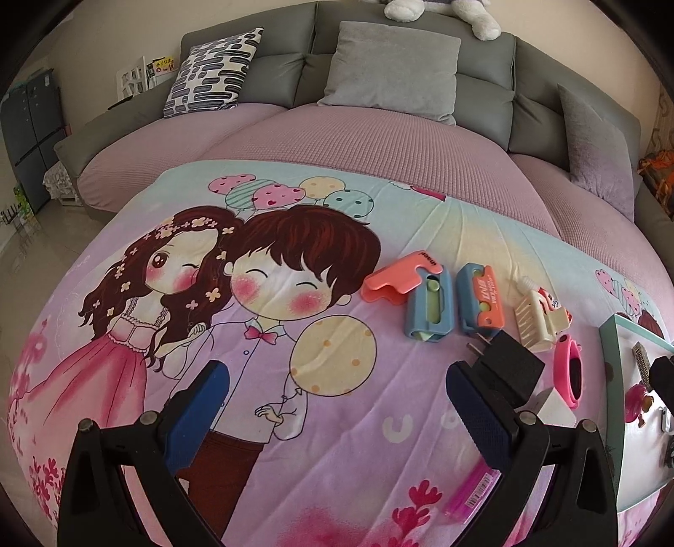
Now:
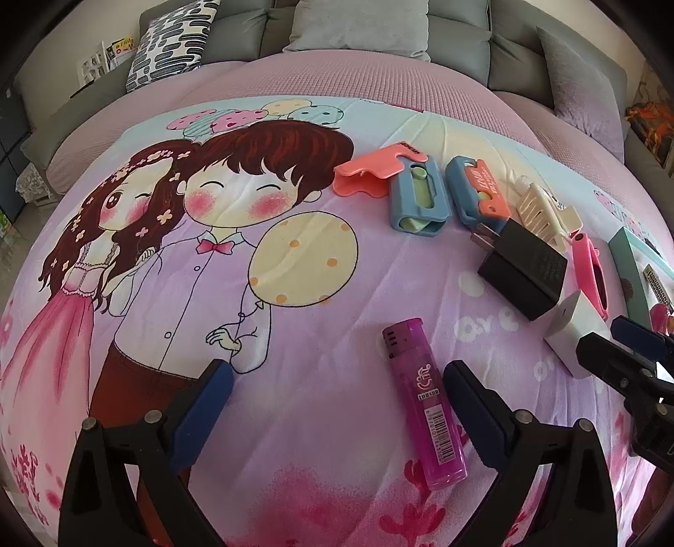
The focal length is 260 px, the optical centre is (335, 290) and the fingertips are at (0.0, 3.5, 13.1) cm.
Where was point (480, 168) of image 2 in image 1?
[486, 276]
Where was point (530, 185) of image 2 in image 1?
[529, 291]
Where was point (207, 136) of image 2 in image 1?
[249, 212]
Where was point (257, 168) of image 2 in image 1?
[297, 263]
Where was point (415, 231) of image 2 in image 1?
[422, 340]
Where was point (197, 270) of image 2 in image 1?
[246, 354]
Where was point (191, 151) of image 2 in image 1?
[235, 228]
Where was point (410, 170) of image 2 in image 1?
[426, 282]
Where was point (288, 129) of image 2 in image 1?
[324, 220]
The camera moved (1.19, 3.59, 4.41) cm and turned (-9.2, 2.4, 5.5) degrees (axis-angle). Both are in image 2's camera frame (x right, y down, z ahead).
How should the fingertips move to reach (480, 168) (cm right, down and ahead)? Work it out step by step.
Match in image 1: (486, 276)
Lens distortion: too large to triangulate
Depth by eye: about 16.3 cm
Right of the camera: about 11.3 cm
Down from the camera: about -9.5 cm
Offset = (right, down, depth) - fingertips = (11.3, -9.5, 16.3) - (0.0, 3.5, 13.1) = (11.3, -13.0, 3.2) cm
Would closing now pinch that exact spot? no
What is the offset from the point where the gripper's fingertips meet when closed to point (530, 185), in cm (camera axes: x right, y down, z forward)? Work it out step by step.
Match in image 1: (529, 291)
Lens distortion: too large to triangulate
Depth by eye: about 14.7 cm
Right of the camera: about 15.2 cm
Down from the camera: about -8.1 cm
Offset = (right, down, depth) - fingertips = (15.2, -8.1, 14.7) - (0.0, 3.5, 13.1) = (15.2, -11.6, 1.6) cm
Would closing now pinch that exact spot? no
